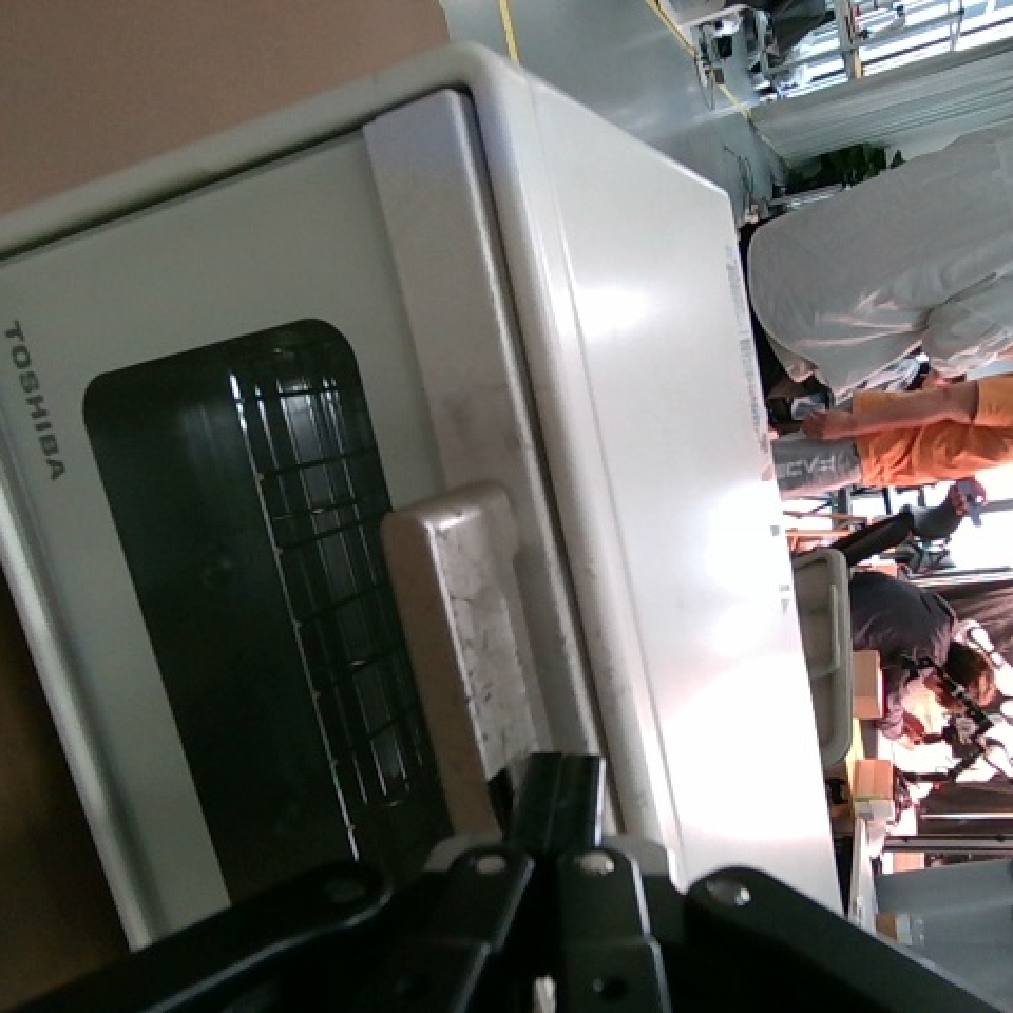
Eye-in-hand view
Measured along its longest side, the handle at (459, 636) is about 2.1 in.
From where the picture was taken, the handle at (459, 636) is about 5.7 in away.
